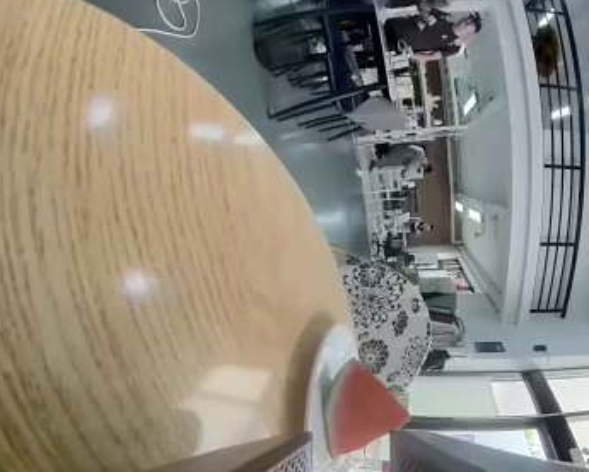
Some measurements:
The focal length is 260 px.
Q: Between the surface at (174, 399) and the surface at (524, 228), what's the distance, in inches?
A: 168.2 in
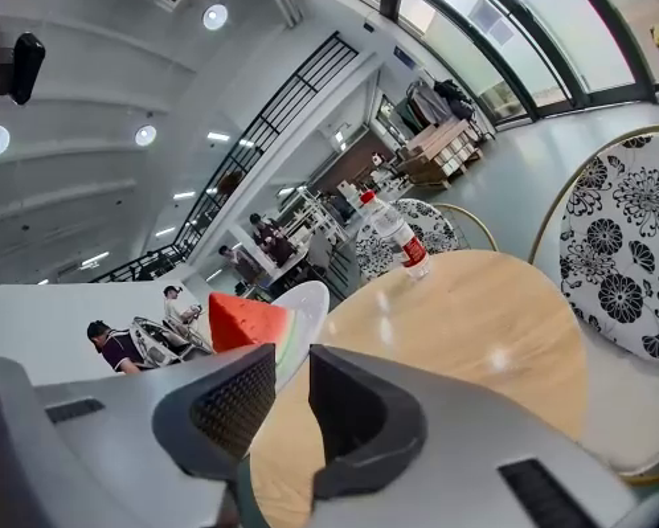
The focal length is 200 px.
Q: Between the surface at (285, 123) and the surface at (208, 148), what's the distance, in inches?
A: 83.0 in
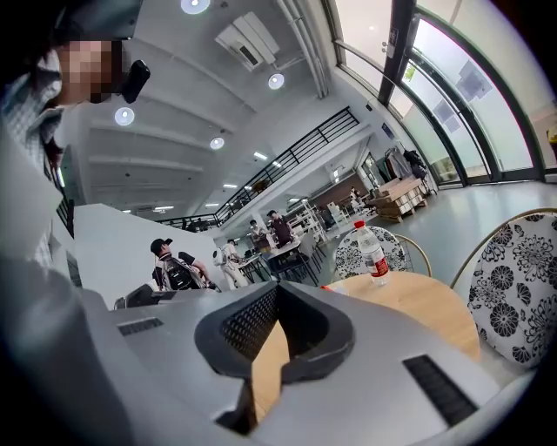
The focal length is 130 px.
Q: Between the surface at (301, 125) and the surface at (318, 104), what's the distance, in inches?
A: 36.1 in
